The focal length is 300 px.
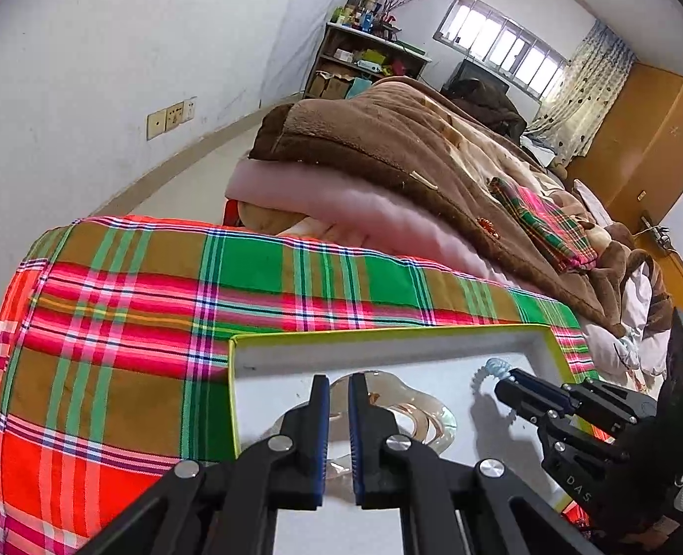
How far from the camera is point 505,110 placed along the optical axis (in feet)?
5.764

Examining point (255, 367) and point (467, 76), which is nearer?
point (255, 367)

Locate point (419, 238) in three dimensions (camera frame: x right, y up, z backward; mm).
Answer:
(97, 49, -369)

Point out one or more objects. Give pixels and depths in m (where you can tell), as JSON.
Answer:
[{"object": "coil", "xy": [499, 367], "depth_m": 0.210}, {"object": "clear wavy bangle", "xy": [416, 410]}, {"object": "plaid cloth", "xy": [144, 311], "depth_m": 0.153}, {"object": "white floor", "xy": [450, 378], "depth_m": 0.200}]

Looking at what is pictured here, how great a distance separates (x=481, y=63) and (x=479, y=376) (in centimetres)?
259.3

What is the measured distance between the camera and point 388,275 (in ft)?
0.792

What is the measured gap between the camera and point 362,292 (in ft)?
0.735

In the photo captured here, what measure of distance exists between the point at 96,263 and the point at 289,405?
16.1 centimetres

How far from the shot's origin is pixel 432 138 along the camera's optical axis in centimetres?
52.9

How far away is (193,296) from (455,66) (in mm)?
2577

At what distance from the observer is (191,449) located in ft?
0.388

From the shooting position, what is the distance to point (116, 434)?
0.342 ft

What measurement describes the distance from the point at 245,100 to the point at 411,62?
4.056 ft

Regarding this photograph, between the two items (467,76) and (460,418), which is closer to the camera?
(460,418)

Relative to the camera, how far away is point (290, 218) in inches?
15.08

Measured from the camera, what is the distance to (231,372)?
121mm

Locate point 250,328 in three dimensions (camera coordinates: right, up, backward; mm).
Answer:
(-55, -31, -177)

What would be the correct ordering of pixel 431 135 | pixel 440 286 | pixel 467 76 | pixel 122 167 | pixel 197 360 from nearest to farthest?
pixel 197 360 → pixel 440 286 → pixel 431 135 → pixel 122 167 → pixel 467 76
